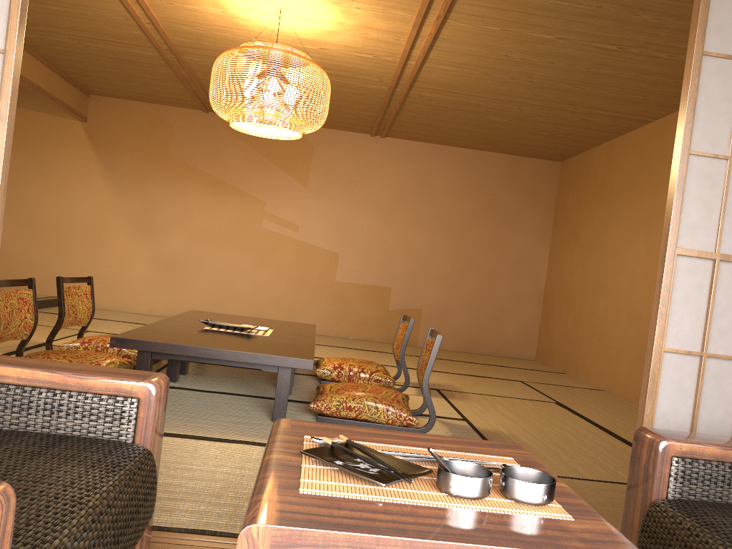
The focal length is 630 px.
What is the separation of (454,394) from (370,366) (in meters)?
0.71

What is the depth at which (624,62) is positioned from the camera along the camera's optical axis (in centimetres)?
441

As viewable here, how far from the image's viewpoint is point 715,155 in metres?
1.88

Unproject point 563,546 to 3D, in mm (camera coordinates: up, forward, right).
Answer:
(-334, 815, 254)

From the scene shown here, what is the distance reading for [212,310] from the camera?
7.63m

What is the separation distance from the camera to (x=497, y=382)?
5687 millimetres

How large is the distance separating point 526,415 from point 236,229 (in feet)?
14.9

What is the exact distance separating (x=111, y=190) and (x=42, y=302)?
60.4 inches

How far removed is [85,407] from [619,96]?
16.3 ft

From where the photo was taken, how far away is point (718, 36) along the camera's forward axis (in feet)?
10.1

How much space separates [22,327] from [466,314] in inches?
209

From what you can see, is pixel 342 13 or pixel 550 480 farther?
pixel 342 13

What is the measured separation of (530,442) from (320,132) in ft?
17.0

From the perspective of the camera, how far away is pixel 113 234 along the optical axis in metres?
7.52

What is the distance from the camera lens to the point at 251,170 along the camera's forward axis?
25.0 feet

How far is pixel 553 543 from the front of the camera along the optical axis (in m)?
0.82

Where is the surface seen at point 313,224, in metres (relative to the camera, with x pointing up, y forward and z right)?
(0.77, 7.69, -0.64)

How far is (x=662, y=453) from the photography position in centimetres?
145

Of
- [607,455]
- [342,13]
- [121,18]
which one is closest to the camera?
[607,455]

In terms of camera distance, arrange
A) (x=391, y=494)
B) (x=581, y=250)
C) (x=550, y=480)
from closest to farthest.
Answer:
(x=391, y=494), (x=550, y=480), (x=581, y=250)

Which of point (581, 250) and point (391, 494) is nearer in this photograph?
point (391, 494)

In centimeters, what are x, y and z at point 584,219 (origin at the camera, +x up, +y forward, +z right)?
(74, 696, 240)
